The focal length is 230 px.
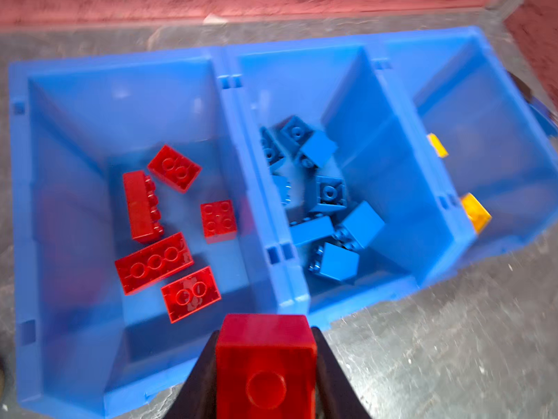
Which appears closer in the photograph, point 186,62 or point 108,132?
point 186,62

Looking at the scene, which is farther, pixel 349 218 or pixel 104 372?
pixel 349 218

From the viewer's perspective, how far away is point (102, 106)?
189 mm

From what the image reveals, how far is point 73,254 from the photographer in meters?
0.161

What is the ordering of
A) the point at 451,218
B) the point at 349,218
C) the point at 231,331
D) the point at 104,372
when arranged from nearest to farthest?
the point at 231,331 < the point at 104,372 < the point at 451,218 < the point at 349,218

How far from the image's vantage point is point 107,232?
22.7 centimetres

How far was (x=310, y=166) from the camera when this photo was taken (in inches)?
11.51

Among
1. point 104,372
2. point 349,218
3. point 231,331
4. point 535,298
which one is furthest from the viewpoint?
point 535,298

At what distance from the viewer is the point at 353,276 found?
250mm

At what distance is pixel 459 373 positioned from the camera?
28.7 cm

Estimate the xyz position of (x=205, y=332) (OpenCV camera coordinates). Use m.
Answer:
(-0.074, 0.116, 0.233)

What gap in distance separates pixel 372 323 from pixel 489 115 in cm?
26.3

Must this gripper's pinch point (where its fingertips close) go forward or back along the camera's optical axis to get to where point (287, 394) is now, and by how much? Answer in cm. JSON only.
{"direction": "back", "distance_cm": 2.2}

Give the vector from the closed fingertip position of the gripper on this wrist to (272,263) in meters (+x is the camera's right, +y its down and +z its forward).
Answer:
(0.001, -0.015, 0.065)

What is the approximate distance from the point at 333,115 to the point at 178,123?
18.7 centimetres

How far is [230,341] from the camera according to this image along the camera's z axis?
0.075 metres

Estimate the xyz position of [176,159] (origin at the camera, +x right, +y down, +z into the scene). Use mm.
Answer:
(-115, -52, 254)

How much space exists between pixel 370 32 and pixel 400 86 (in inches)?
10.25

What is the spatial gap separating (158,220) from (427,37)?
34.0cm

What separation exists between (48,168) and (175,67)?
0.381 feet

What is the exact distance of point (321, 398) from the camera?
77mm

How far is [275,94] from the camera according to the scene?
9.60 inches

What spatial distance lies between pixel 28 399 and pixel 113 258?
130mm

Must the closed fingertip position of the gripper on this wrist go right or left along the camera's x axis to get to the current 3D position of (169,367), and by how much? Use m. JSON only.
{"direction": "left", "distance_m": 0.080}

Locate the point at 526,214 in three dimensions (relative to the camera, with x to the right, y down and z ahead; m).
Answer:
(0.271, 0.005, 0.276)

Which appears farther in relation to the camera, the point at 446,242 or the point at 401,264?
the point at 401,264

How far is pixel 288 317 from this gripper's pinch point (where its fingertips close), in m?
0.017
